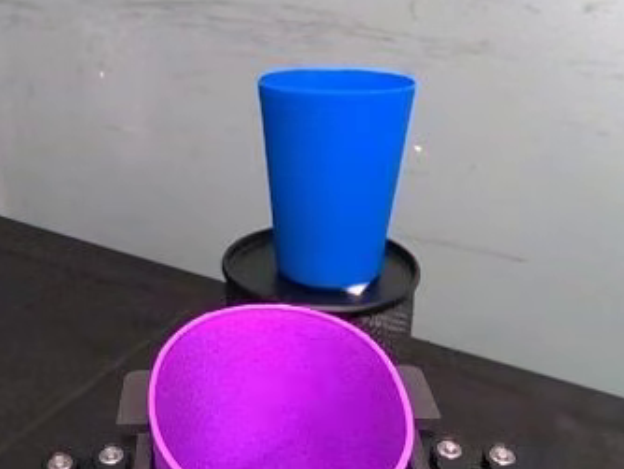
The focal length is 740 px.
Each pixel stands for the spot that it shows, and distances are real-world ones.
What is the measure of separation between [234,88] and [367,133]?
54.5cm

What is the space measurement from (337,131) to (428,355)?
0.215 meters

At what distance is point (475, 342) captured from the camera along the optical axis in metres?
0.766

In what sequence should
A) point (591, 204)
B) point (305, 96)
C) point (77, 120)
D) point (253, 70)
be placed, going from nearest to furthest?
point (305, 96) → point (591, 204) → point (253, 70) → point (77, 120)

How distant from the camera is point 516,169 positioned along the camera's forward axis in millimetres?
682

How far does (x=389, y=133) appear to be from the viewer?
281 millimetres

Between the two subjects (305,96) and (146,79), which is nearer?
(305,96)

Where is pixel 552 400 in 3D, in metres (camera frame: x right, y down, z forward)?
(0.125, 0.087, 0.417)

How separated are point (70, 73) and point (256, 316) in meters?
0.833

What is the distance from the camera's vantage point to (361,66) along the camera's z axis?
717mm

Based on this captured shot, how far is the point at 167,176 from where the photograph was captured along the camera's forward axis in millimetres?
886

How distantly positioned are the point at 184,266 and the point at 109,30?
1.005ft

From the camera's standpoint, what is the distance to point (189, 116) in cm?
84.0

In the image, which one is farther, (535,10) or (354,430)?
(535,10)

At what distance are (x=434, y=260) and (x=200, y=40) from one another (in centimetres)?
34.4

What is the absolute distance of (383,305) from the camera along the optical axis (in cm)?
29.4

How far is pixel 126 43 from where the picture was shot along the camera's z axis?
84.8 centimetres

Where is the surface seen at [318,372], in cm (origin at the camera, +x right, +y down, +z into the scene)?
(0.1, 3.1, 16.9)

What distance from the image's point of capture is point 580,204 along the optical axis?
667 mm

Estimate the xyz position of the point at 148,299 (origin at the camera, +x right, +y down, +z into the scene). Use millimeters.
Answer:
(-110, 44, 492)

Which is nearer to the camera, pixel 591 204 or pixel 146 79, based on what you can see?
pixel 591 204

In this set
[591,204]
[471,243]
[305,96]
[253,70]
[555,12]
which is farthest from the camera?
[253,70]
